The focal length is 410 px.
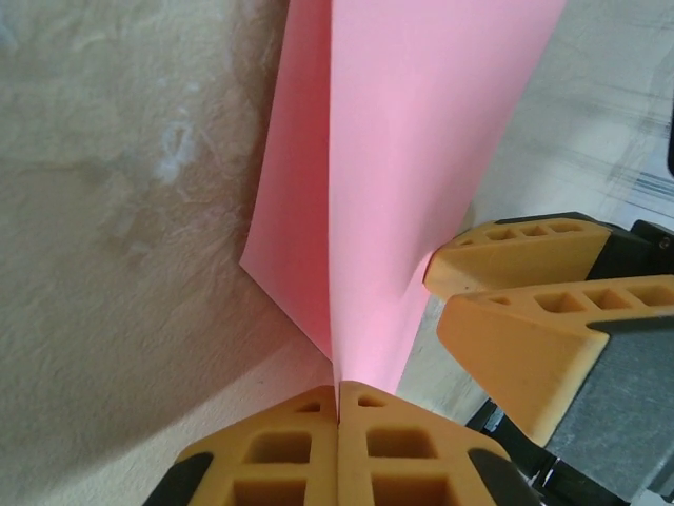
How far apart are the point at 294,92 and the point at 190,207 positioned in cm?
2.6

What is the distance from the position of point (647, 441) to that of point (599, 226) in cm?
7.7

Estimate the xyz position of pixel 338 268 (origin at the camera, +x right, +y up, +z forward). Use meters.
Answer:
(0.001, -0.004, 0.101)

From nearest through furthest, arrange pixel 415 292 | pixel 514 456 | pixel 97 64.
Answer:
pixel 97 64, pixel 415 292, pixel 514 456

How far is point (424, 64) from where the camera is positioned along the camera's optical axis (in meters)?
0.092

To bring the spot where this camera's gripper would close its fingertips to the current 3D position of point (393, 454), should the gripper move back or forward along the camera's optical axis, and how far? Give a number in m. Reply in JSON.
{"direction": "back", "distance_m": 0.021}

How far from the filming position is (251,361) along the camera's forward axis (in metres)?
0.096

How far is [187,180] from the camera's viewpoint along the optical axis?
0.206 ft

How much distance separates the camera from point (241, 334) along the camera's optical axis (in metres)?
0.089

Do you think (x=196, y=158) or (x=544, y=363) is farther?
(x=544, y=363)

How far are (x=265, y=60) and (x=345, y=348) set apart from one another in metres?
0.086

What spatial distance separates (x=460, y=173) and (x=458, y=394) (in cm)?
22.2

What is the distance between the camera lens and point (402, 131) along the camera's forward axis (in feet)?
0.319

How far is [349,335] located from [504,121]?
0.292 feet

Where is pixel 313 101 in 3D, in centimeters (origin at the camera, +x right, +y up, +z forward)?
(-0.3, 2.6, 7.2)

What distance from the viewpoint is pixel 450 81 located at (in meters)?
0.103

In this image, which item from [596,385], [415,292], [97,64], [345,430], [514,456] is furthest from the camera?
[514,456]

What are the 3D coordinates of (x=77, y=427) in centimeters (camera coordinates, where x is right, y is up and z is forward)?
(-4.3, -3.0, 6.9)

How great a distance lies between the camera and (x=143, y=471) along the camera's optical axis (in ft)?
0.283

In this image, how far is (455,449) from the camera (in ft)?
0.205

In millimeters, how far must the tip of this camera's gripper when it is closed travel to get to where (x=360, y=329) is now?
36

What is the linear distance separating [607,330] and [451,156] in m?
0.061

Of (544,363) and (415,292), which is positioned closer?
(544,363)

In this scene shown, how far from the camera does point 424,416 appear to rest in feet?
0.240

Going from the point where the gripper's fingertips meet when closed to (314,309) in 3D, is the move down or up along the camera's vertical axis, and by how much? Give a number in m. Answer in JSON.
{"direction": "up", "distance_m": 0.020}

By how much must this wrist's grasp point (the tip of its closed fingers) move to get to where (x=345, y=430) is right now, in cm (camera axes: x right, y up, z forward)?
(0.1, 0.4, -2.5)

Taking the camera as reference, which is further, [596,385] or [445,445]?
[596,385]
